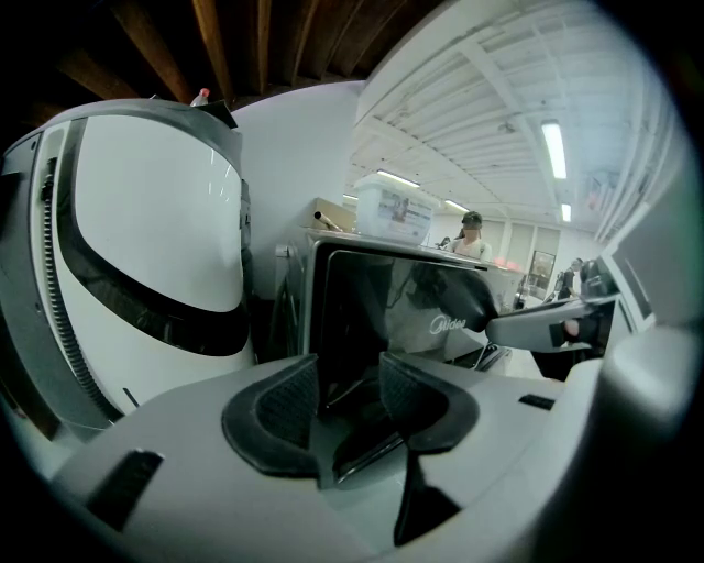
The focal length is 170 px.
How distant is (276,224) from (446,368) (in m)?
1.464

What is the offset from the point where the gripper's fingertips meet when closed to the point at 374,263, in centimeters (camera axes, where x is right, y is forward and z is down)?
(0.8, 0.1, -6.4)

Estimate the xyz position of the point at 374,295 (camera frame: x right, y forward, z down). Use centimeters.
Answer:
(1.6, 11.3, 1.1)

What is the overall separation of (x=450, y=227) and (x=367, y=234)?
5900mm

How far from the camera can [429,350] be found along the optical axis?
0.439ft

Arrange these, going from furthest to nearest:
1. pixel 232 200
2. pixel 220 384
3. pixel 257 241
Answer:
pixel 257 241 → pixel 232 200 → pixel 220 384

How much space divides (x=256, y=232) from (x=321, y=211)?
562mm

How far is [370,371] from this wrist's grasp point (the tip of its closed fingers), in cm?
2.3

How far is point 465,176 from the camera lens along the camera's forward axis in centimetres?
275.0

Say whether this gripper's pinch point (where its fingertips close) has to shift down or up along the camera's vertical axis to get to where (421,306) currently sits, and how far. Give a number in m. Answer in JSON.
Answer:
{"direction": "up", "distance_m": 0.032}

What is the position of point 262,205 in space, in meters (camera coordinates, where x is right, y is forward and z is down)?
(-0.706, 1.161, -0.587)

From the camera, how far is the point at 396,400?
85 mm

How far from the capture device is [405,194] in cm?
25.0

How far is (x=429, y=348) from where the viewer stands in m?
0.133

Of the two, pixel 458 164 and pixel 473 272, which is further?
pixel 458 164

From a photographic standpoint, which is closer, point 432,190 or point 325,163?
point 325,163

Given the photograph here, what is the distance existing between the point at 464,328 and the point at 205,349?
0.377 meters

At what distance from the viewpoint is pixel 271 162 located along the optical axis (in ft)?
3.495

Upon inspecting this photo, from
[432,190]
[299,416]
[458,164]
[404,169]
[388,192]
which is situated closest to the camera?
[299,416]

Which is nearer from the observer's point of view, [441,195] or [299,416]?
[299,416]

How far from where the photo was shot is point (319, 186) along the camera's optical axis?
1347mm

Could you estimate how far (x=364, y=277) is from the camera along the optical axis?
11.1 centimetres

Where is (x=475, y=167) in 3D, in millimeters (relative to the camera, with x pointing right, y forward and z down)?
(2313, 2308, -2074)

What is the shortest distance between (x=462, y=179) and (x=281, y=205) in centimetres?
382.1

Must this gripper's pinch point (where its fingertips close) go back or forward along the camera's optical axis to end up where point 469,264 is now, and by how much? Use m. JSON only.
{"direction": "forward", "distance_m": 0.025}

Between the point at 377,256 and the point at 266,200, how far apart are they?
55.13 inches

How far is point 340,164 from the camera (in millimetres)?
1370
